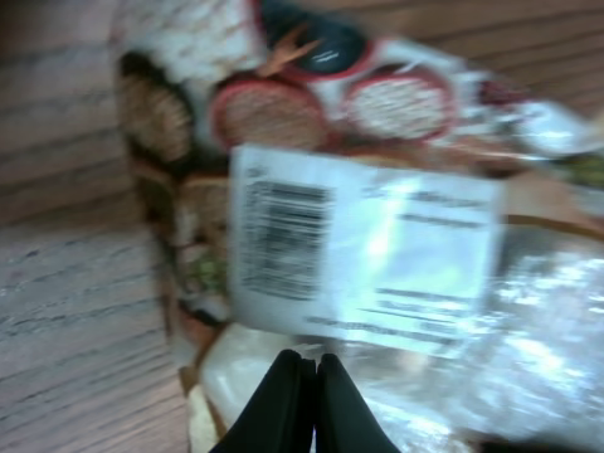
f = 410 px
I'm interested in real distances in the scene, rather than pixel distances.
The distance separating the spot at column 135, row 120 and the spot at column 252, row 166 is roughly 2.8 centimetres.
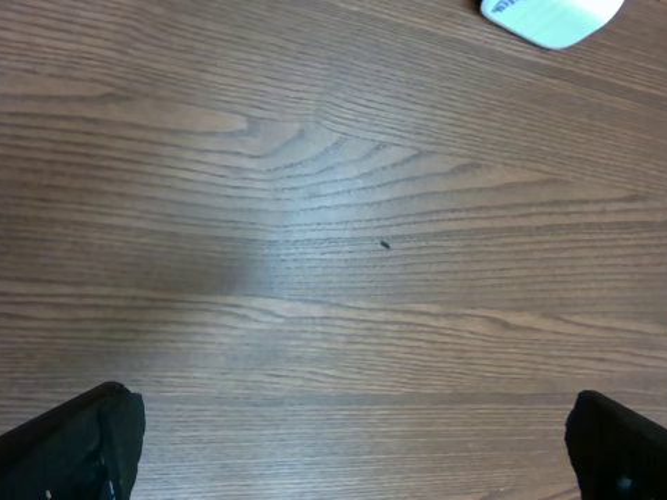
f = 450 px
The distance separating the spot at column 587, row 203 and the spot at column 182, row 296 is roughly 34.9 centimetres.
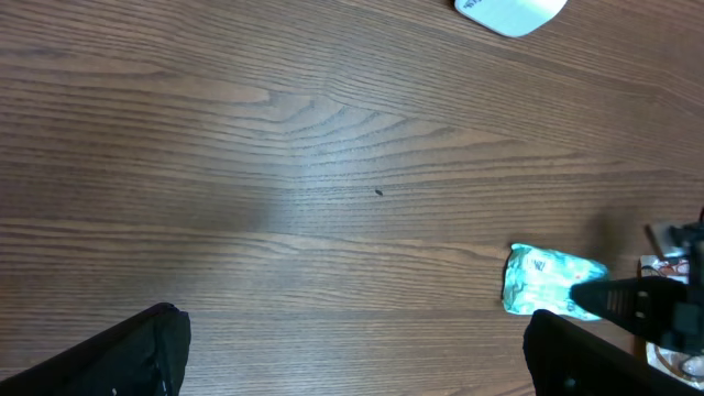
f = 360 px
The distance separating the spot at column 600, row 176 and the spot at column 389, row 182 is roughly 28.6 centimetres.
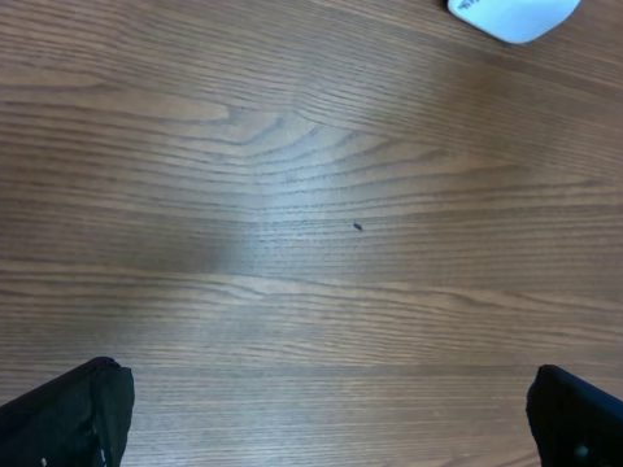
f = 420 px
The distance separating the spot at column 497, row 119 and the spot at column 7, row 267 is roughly 39.7 centimetres.
